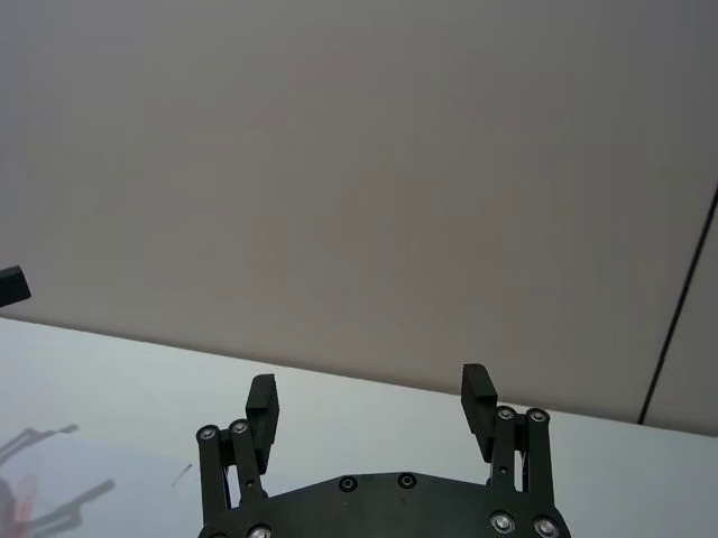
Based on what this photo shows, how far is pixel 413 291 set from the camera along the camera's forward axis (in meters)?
0.430

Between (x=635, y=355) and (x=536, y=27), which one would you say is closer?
(x=536, y=27)

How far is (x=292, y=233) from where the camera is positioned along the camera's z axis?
0.429m

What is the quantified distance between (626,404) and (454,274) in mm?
217

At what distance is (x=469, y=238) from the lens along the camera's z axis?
401 millimetres

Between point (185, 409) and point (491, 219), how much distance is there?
0.330 m

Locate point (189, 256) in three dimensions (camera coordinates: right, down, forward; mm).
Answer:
(-180, -14, 459)

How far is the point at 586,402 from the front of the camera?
439 mm

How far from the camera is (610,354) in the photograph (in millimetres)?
416

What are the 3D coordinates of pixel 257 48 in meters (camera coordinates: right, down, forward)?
(-0.089, -0.190, 0.376)

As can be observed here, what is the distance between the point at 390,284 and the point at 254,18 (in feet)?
0.860

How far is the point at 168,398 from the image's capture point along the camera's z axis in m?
0.417

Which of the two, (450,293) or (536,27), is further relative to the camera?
(450,293)

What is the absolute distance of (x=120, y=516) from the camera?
0.312m

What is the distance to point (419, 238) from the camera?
1.342 ft

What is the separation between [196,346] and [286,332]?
0.112m

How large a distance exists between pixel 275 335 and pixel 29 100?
1.083 ft

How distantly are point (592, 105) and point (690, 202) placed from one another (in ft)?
0.376

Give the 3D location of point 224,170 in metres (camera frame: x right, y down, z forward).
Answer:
(-0.130, -0.094, 0.418)

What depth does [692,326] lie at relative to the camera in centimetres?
39.2

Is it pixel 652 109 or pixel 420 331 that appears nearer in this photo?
pixel 652 109
